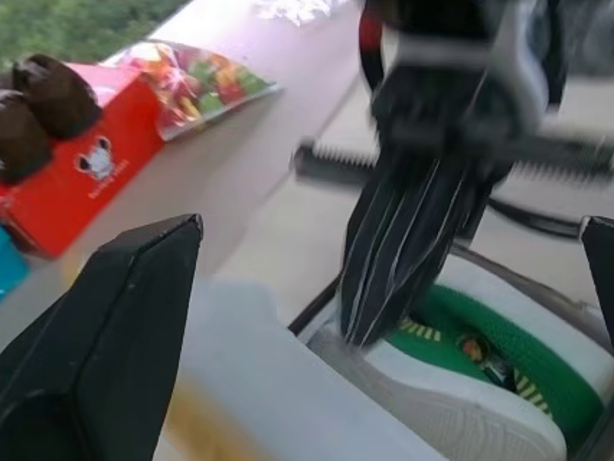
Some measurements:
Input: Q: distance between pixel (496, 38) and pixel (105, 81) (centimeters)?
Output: 47.0 centimeters
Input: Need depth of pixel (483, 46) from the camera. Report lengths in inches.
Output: 6.7 inches
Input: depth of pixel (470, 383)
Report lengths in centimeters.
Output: 31.4 centimeters
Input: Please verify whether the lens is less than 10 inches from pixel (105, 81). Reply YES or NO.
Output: NO
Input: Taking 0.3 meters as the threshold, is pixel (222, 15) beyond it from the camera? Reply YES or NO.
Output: YES
